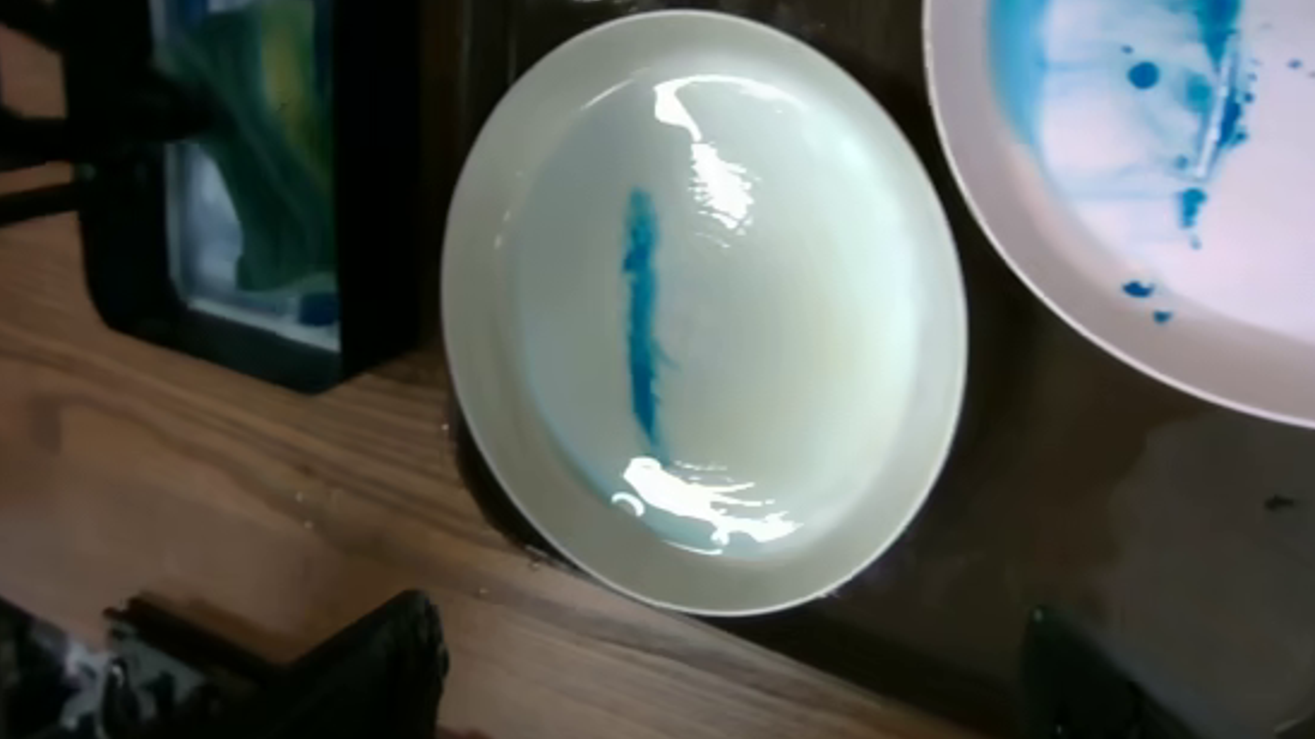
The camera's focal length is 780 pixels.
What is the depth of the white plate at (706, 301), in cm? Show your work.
True size ≈ 18.3 cm
Edge pixels: (704, 13), (704, 613)
Size in pixels = 613 − 13 = 600 px
Depth = focal length × true size ÷ size in pixels = 780 × 18.3 ÷ 600 = 23.8 cm
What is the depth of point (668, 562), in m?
0.27
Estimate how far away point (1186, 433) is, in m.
0.20
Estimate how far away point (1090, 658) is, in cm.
7.6
